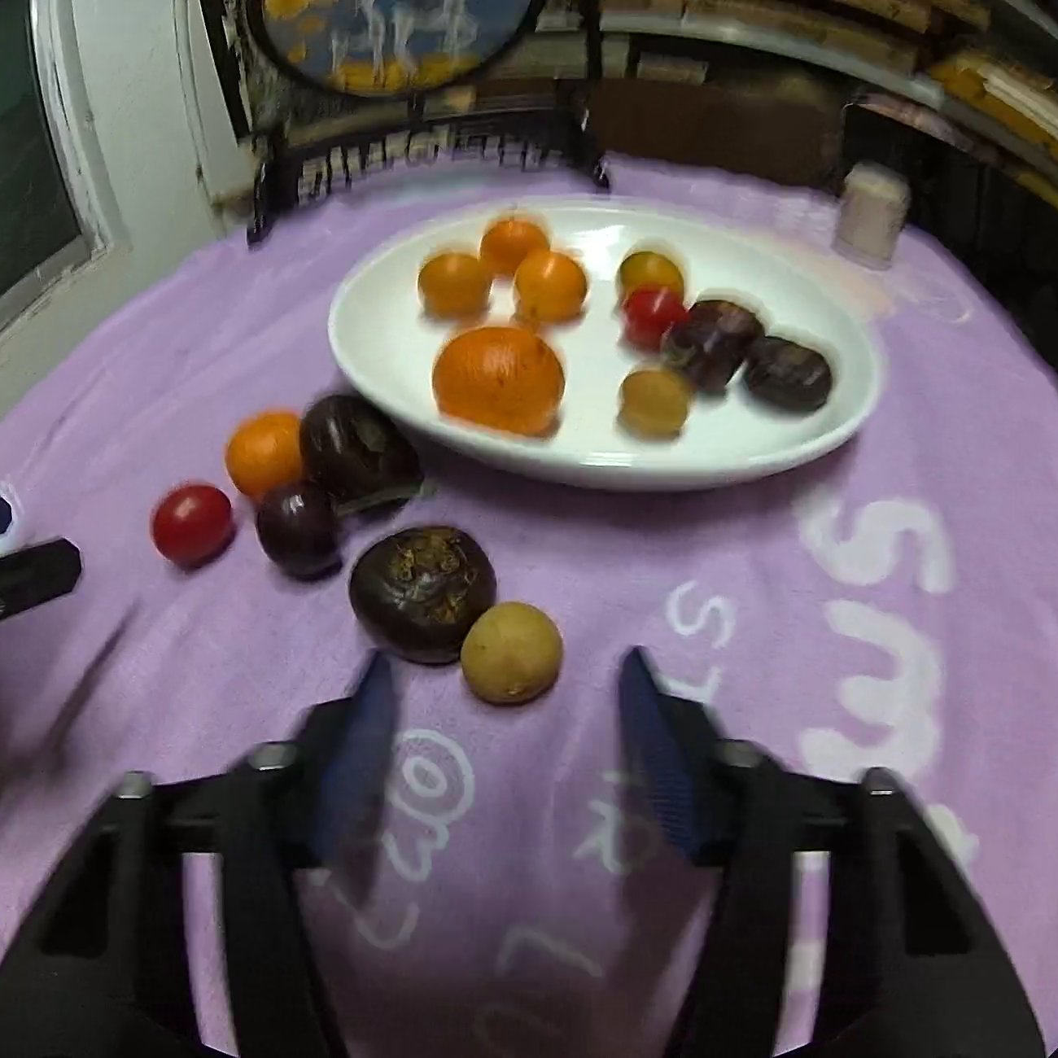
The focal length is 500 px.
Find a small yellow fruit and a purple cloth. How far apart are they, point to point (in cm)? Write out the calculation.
Small yellow fruit: at (510, 652), depth ~ 11.7 cm
Purple cloth: at (921, 652), depth ~ 11.8 cm
Offset across the image ~ 13.5 cm
Depth offset = 11.8 - 11.7 = 0.1 cm
Straight-line distance = sqrt(offset across the image**2 + depth offset**2) = sqrt(13.5**2 + 0.1**2) = 13.5 cm
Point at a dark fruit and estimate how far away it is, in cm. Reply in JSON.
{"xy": [424, 591], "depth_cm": 12.8}
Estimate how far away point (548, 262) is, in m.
0.21
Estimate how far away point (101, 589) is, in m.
0.15
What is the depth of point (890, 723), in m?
0.11
